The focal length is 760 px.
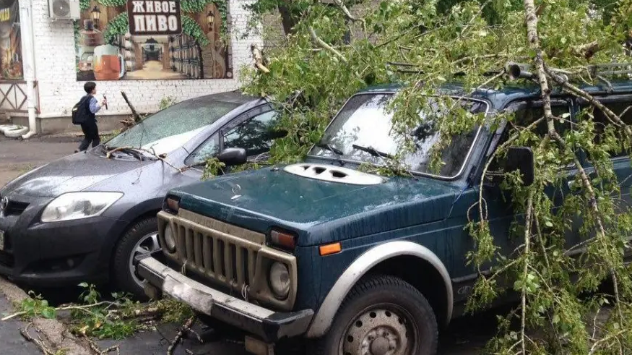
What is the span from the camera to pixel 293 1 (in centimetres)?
800

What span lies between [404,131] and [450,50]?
1.04 metres

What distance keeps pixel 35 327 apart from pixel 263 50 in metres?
3.71

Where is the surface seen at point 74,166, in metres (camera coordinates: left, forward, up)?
(2.08, 6.68, 0.09)

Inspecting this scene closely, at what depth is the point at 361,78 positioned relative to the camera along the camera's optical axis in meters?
6.40

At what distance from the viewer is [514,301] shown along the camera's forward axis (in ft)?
16.8

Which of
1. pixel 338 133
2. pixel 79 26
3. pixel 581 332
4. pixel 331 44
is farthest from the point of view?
pixel 79 26

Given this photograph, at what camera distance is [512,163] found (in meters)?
4.58

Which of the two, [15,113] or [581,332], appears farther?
[15,113]

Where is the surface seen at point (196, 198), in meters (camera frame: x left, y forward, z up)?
(0.74, 4.75, -0.13)

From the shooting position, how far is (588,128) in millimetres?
4748

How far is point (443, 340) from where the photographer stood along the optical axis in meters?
5.47

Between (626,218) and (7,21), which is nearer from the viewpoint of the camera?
(626,218)

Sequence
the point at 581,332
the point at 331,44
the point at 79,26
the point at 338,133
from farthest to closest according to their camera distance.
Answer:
1. the point at 79,26
2. the point at 331,44
3. the point at 338,133
4. the point at 581,332

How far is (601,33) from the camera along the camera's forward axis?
5982mm

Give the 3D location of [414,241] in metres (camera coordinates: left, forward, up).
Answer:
(-0.58, 4.42, -0.37)

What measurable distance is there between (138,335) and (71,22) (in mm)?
17057

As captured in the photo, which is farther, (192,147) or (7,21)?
(7,21)

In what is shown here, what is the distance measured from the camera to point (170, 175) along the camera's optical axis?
20.8ft

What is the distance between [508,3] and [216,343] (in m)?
3.70

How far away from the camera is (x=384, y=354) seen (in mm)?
4395

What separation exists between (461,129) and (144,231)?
8.95ft

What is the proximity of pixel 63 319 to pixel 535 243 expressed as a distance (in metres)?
3.55
